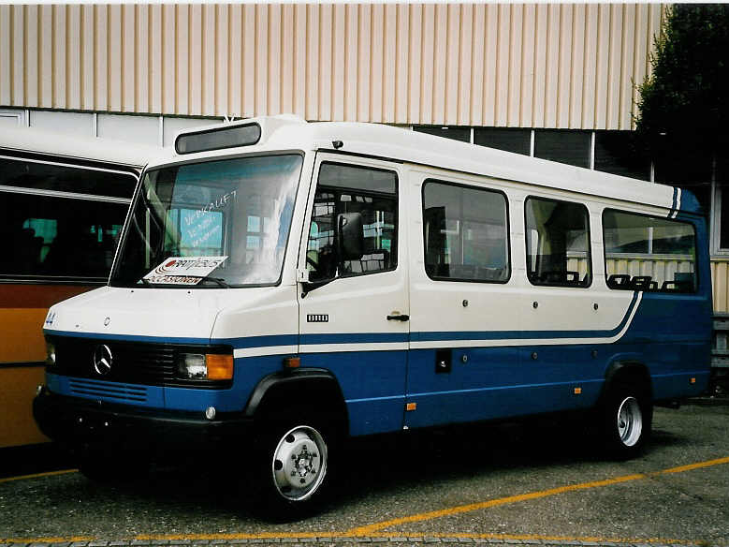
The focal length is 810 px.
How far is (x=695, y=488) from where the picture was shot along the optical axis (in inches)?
283

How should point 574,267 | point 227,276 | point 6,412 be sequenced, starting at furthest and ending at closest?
1. point 574,267
2. point 6,412
3. point 227,276

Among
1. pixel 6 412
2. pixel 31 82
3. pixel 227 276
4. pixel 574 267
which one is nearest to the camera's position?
pixel 227 276

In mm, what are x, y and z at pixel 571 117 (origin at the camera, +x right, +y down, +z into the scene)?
(3749, -2825, 14692)

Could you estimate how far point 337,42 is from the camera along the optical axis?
14330 mm

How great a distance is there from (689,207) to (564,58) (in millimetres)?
5752

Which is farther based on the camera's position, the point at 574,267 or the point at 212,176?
the point at 574,267

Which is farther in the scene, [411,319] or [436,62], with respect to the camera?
[436,62]

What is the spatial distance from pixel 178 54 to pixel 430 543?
10900 millimetres

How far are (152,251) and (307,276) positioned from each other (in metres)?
1.39

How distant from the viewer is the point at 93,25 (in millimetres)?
13701

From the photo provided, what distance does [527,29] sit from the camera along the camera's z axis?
14492mm

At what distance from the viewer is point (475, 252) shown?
7071 mm

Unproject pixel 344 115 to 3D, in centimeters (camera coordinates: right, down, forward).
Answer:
(-35, -283, 1453)

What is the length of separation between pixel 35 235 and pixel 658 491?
585 centimetres

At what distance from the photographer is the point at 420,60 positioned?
14.5 m

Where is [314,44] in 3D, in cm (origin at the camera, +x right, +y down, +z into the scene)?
(-87, -403, 1430)

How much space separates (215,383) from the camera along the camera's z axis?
5.19m

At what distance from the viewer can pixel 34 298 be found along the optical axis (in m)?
6.98

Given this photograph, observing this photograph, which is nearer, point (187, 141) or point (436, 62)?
point (187, 141)

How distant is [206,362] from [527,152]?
10707mm

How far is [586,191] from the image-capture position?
824 cm

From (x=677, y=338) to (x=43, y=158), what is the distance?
6.85 meters
